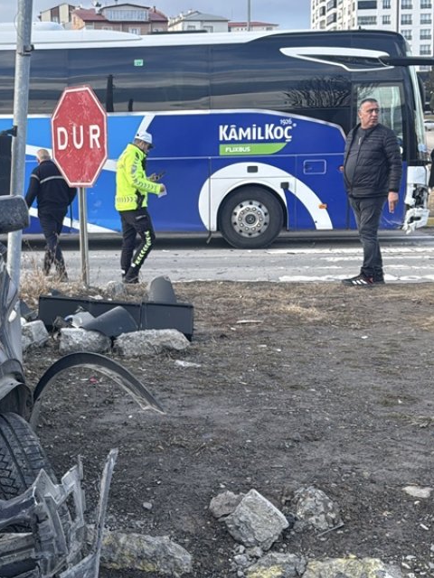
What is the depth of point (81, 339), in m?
7.402
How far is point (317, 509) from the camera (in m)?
4.113
